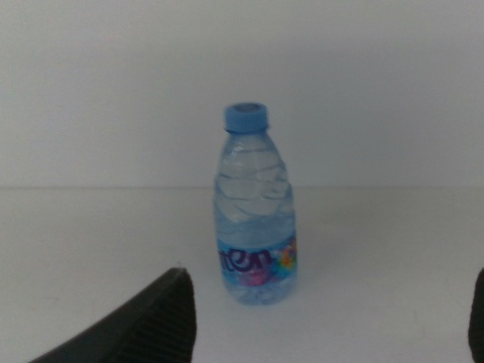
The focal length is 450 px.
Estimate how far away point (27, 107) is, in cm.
55.6
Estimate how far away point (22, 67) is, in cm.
53.3
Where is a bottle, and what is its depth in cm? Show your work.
Position in the image: (255, 206)
Edges: (247, 103), (260, 304)
Span in pixels = √((260 − 247)² + (304 − 103)²) = 201 px
True span ≈ 16.5 cm
Depth = focal length × true span / span in pixels = 450 × 16.5 / 201 = 36.9 cm
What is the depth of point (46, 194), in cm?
59.0
